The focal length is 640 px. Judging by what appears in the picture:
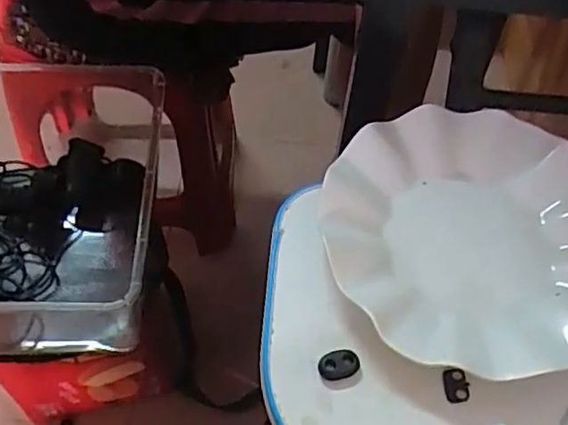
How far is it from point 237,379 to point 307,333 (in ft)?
2.342

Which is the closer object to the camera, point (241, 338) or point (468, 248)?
point (468, 248)

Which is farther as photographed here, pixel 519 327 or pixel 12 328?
pixel 12 328

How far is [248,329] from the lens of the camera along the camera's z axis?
1.040 meters

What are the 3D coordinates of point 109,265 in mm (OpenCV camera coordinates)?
(-198, 61, 731)

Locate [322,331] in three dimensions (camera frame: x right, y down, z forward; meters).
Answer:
(0.021, 0.065, 0.344)

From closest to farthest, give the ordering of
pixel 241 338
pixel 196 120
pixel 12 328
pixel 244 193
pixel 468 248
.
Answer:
1. pixel 468 248
2. pixel 12 328
3. pixel 196 120
4. pixel 241 338
5. pixel 244 193

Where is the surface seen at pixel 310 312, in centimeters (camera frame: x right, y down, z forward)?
(1.5, 5.5, 35.0)

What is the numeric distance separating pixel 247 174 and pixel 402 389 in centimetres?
96.9

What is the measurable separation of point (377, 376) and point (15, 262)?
0.512m

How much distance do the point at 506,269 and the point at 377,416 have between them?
0.407ft

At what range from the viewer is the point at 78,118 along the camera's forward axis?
1318 millimetres

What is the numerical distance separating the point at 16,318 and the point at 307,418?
0.392 meters

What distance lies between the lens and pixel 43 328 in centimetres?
61.1

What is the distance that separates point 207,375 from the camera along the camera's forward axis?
1028 mm

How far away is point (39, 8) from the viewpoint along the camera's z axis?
0.711 m

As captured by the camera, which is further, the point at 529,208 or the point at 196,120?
the point at 196,120

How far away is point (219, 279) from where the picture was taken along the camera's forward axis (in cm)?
107.2

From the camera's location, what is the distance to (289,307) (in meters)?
0.355

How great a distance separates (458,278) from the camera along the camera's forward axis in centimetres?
37.4

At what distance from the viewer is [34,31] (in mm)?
775

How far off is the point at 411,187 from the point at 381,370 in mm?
130

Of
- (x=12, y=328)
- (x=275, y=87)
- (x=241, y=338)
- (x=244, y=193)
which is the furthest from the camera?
(x=275, y=87)
